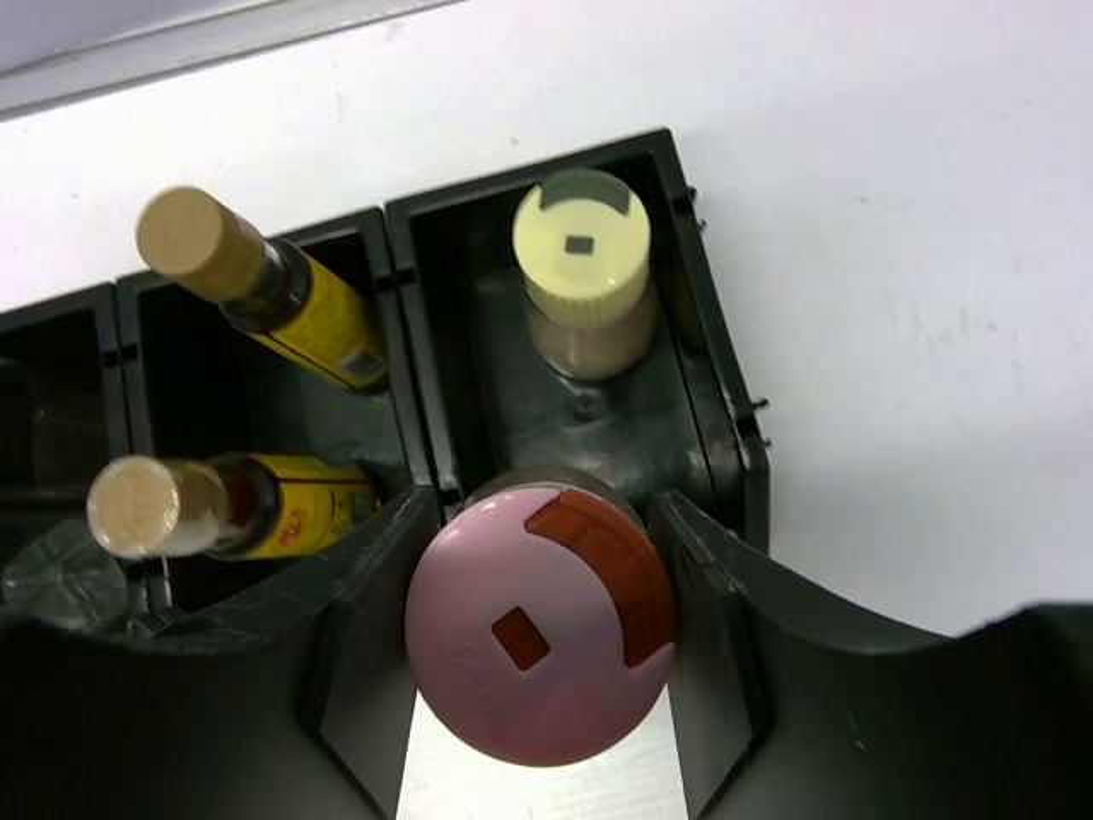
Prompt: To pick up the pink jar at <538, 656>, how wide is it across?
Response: It's about 4.8 cm across.

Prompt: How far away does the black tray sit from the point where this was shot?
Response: Depth: 25.7 cm.

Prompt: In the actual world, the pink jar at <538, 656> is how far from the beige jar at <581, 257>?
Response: Somewhere around 14.9 cm.

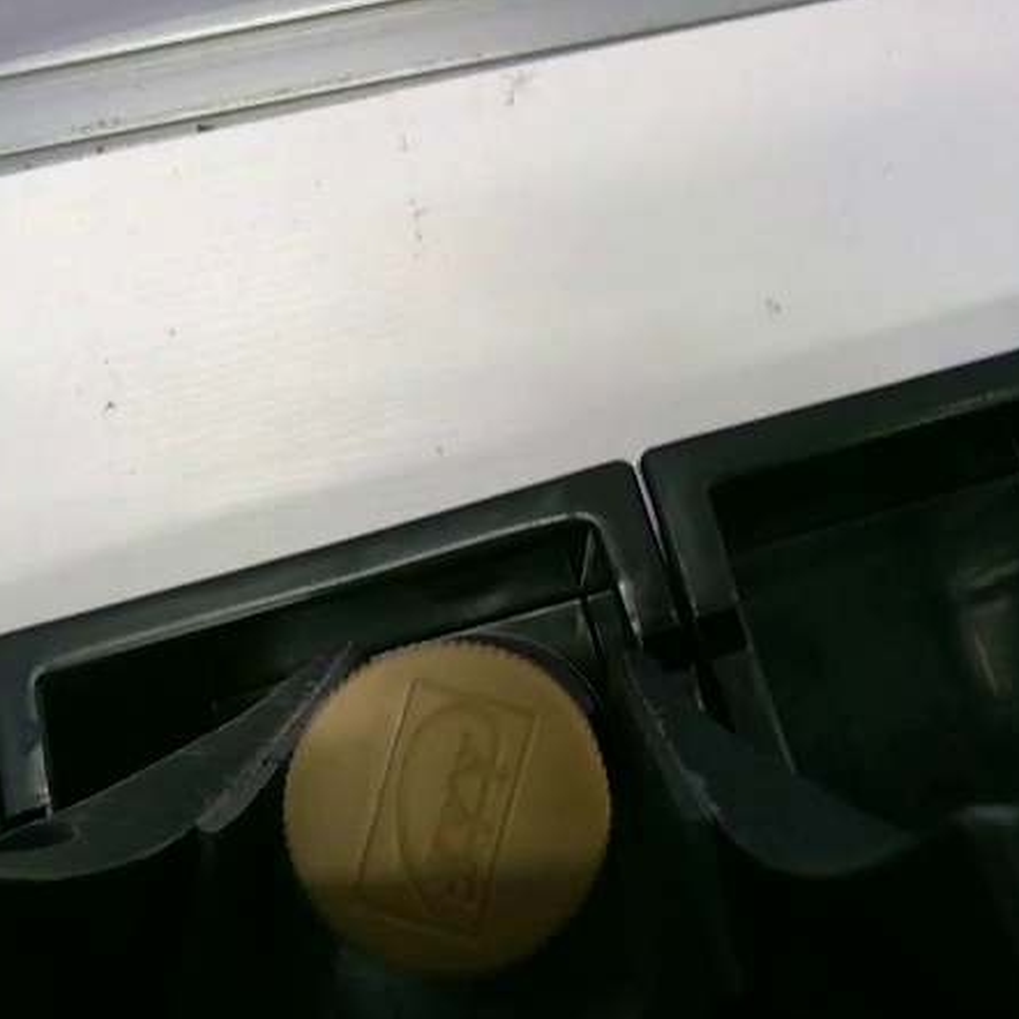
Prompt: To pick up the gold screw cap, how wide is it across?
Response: It's about 2.9 cm across.

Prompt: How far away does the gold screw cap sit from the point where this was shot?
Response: Depth: 7.8 cm.

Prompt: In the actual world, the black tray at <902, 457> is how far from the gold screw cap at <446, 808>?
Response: Somewhere around 12.9 cm.

